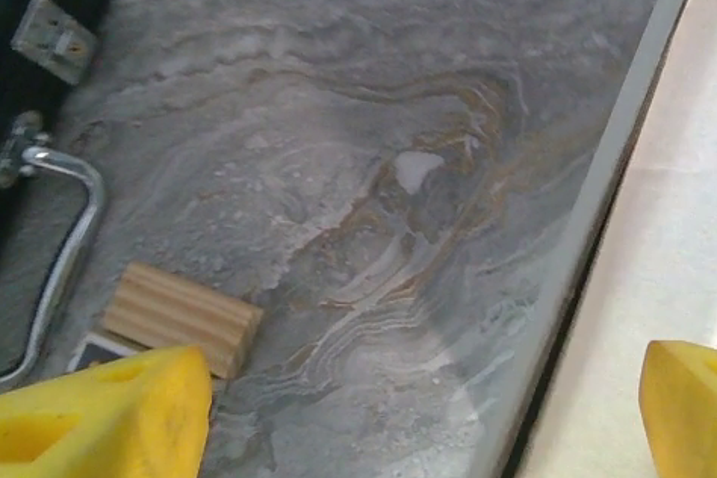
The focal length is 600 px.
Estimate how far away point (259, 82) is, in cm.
28.8
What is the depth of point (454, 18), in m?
0.287
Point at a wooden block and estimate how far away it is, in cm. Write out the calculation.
Location: (158, 310)
Edge pixels: (117, 292), (248, 346)
Apparent size = √((248 − 117)² + (346 − 292)²) = 142 px
Real size ≈ 6.1 cm
Distance from the camera = focal length × real size / apparent size = 600 × 6.1 / 142 = 25.8 cm
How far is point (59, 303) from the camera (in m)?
0.257
